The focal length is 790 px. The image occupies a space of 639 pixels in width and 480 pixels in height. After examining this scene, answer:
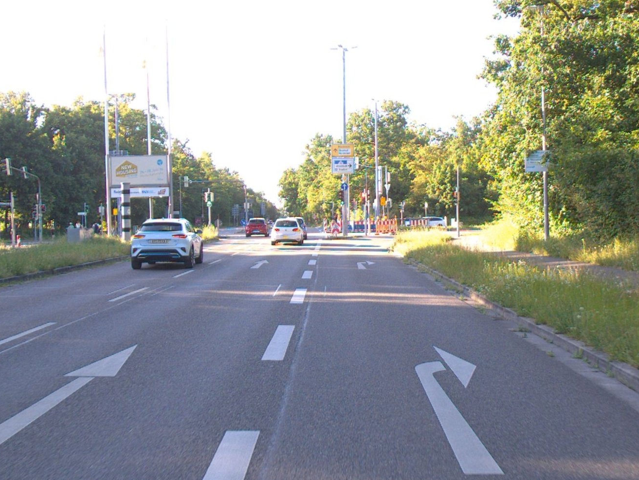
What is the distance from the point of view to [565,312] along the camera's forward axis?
33.7ft

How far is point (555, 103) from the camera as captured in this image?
101 ft

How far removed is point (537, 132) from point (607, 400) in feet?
76.3

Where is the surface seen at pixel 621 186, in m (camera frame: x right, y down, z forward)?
(8.88, -1.48, 22.61)

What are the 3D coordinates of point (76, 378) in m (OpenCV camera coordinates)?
(-2.42, 1.32, 8.07)

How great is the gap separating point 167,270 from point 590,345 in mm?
17496

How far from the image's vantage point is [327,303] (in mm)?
14875

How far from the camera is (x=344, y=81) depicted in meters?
62.9

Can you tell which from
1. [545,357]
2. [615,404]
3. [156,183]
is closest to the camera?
[615,404]

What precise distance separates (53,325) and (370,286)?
8.34 metres

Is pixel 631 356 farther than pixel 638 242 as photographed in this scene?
No

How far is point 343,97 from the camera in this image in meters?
62.6

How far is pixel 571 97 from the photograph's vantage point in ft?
102

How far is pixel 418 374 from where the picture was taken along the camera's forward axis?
26.5 feet

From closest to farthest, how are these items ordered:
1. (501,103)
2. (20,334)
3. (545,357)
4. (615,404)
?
(615,404)
(545,357)
(20,334)
(501,103)

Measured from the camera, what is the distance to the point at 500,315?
43.4ft

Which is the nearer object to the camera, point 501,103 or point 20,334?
point 20,334

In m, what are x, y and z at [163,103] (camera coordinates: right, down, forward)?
(-8.23, -6.90, 42.10)

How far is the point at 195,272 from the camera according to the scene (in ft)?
76.3

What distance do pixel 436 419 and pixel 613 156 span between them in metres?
18.4

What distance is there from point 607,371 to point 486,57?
2790cm

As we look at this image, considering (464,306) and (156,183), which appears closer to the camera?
(464,306)

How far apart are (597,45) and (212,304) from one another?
17806 millimetres
